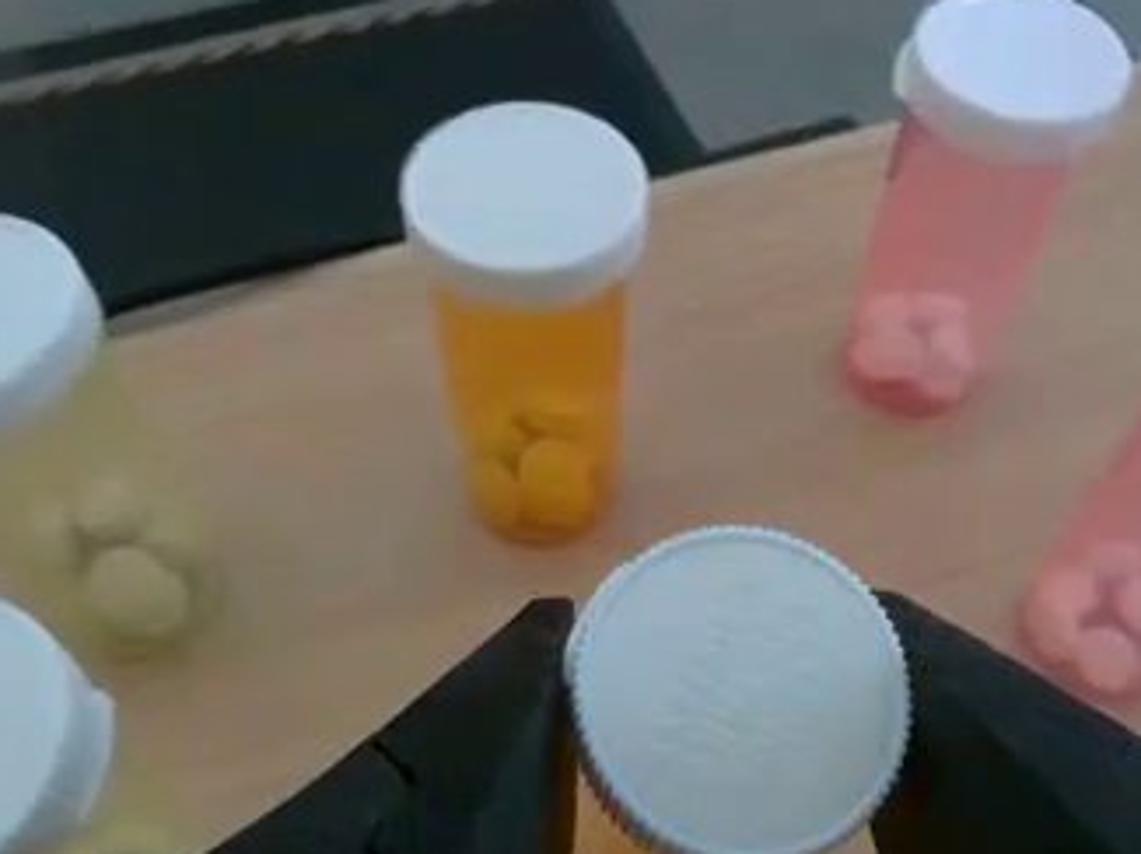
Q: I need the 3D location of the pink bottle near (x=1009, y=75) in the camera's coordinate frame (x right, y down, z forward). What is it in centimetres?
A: (4.8, -4.5, 13.5)
